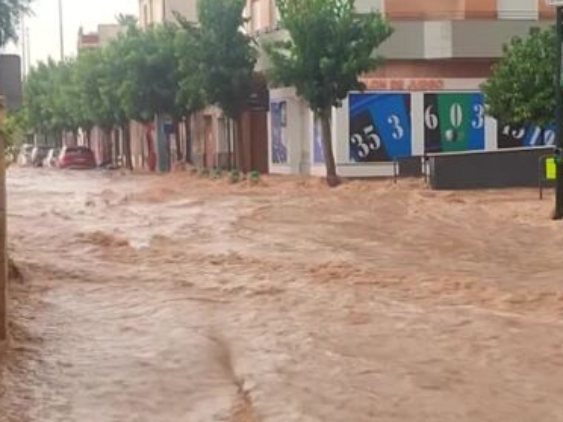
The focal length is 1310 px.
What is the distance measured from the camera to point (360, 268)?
18.3 m

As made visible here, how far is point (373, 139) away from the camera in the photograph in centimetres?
4374

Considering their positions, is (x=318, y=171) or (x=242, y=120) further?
(x=242, y=120)

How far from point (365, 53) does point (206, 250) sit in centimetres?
1926

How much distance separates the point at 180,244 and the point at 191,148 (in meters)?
41.6

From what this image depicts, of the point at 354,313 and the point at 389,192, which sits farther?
the point at 389,192

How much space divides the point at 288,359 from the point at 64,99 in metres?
67.9

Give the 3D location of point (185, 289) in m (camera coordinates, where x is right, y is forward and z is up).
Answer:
(-1.21, 16.66, -1.00)

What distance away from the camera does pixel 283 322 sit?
557 inches

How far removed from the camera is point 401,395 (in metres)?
10.6

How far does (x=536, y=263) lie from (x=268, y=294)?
4556mm

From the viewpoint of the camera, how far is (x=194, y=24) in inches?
1959

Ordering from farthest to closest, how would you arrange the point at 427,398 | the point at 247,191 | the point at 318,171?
the point at 318,171 → the point at 247,191 → the point at 427,398

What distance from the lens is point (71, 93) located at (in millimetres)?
74170

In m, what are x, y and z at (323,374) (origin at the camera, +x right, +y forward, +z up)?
(0.37, 11.52, -1.44)

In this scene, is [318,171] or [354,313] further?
[318,171]

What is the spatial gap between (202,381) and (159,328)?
2.56 meters

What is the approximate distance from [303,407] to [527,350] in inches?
116

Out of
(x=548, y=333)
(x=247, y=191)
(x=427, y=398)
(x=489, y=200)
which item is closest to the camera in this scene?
(x=427, y=398)

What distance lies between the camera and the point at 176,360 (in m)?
12.1

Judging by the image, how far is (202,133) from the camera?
203 feet

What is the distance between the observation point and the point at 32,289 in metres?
16.4

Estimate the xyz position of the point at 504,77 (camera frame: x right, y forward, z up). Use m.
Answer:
(6.16, 36.02, 3.68)
